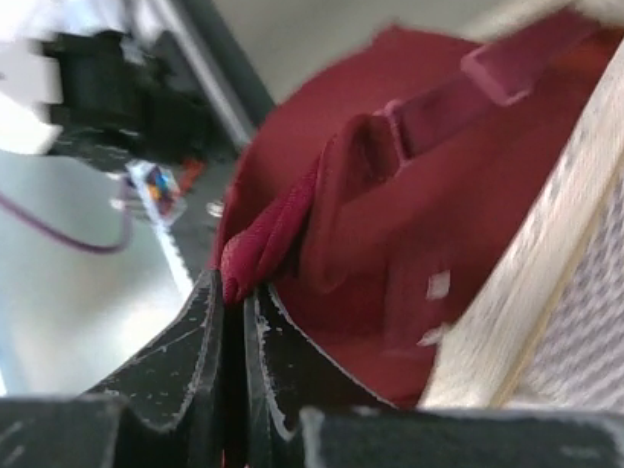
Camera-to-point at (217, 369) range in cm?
8.9 centimeters
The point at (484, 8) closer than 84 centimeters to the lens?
Yes
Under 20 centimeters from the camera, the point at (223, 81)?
No
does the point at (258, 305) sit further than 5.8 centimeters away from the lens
Yes
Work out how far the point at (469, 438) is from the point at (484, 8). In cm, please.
37.1 centimeters
